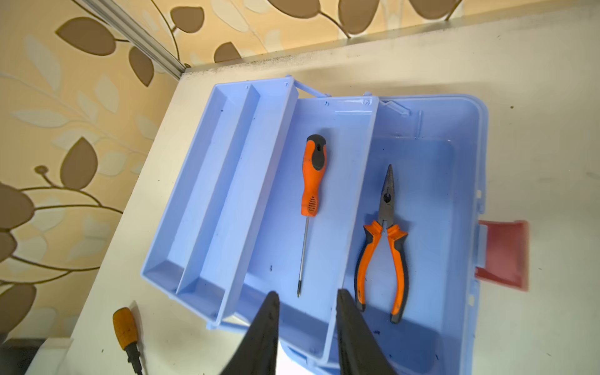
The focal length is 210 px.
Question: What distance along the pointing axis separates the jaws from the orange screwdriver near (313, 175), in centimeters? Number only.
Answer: 14.0

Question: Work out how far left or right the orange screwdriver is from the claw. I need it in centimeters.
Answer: right 0.9

